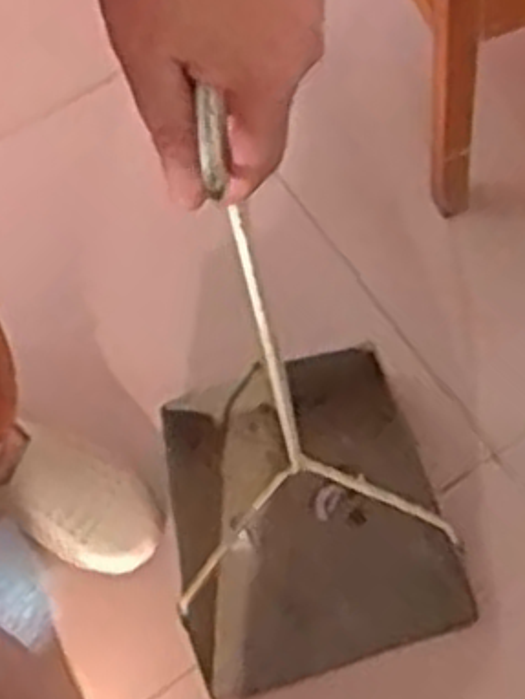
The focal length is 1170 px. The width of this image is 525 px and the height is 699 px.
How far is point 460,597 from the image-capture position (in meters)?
1.034

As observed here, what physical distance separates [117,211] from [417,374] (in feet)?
1.165

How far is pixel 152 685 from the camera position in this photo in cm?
107.2

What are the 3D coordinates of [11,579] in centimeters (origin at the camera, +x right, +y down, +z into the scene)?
(-21.9, 20.0, 108.8)

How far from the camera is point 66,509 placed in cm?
105.1

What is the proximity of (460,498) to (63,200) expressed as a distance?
19.85 inches

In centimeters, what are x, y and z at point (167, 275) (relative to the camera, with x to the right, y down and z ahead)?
(-9.5, -7.6, 119.9)

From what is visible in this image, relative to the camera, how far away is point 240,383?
1.133m

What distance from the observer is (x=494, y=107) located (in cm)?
121.2

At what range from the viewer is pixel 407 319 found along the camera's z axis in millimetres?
1156

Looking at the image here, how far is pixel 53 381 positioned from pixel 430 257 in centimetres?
39.3

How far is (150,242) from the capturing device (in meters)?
1.212

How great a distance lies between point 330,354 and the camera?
1130mm

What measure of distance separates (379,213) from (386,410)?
22.2 centimetres

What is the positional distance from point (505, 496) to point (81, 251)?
0.490 metres

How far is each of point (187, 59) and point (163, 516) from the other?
0.731 m

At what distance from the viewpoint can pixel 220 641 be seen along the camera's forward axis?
3.395ft

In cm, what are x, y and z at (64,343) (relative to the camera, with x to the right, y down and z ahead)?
(-19.4, -0.9, 119.0)
